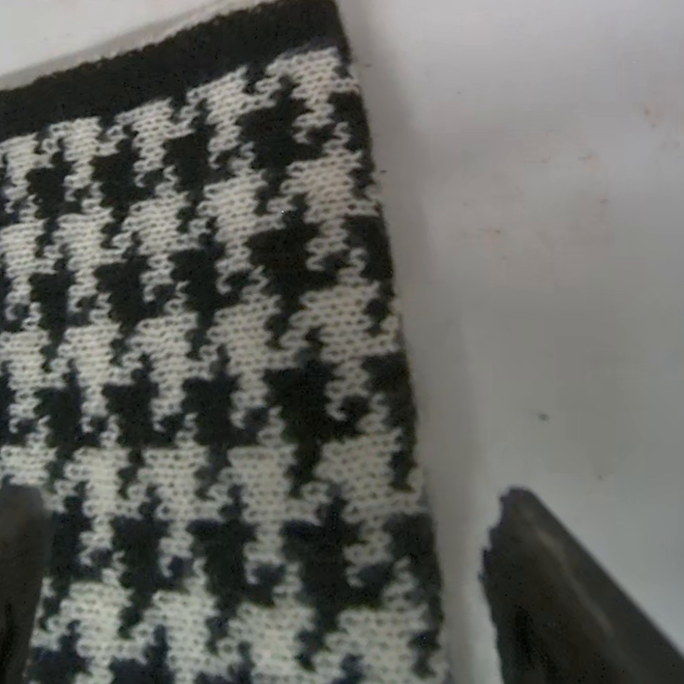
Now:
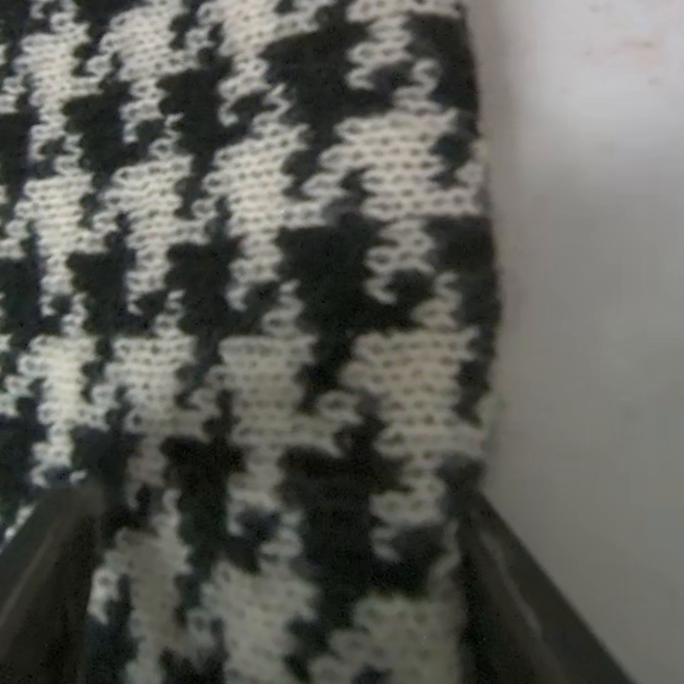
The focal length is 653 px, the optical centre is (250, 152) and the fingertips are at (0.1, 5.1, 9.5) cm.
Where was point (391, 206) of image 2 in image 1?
[339, 352]
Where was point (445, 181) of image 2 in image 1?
[373, 331]
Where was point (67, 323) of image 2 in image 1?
[104, 438]
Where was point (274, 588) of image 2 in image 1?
[284, 614]
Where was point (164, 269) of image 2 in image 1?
[181, 397]
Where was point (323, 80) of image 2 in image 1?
[290, 265]
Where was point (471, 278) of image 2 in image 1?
[394, 395]
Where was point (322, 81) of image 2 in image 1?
[290, 265]
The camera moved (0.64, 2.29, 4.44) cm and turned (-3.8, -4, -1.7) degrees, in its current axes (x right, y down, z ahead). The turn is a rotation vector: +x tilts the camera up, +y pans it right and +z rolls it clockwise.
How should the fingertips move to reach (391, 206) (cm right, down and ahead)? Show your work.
Match in image 1: (339, 352)
Lens distortion: small, but non-square pixels can throw off triangulation
Depth ≈ 8.6 cm
Right of the camera = (x - centre x) · depth / focal length = (391 - 250) · 8.6 / 653 = 1.9 cm
Down from the camera = (y - centre y) · depth / focal length = (206 - 152) · 8.6 / 653 = 0.7 cm
Offset = (right, down, depth) - fingertips = (1.9, 0.7, 8.6) - (0.1, 5.1, 9.5) = (1.8, -4.4, -0.9) cm
Between the fingers? no
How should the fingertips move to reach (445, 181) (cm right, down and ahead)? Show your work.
Match in image 1: (373, 331)
Lens distortion: small, but non-square pixels can throw off triangulation
Depth ≈ 8.5 cm
Right of the camera = (x - centre x) · depth / focal length = (445 - 250) · 8.5 / 653 = 2.5 cm
Down from the camera = (y - centre y) · depth / focal length = (181 - 152) · 8.5 / 653 = 0.4 cm
Offset = (right, down, depth) - fingertips = (2.5, 0.4, 8.5) - (0.1, 5.1, 9.5) = (2.4, -4.7, -1.0) cm
Between the fingers? no
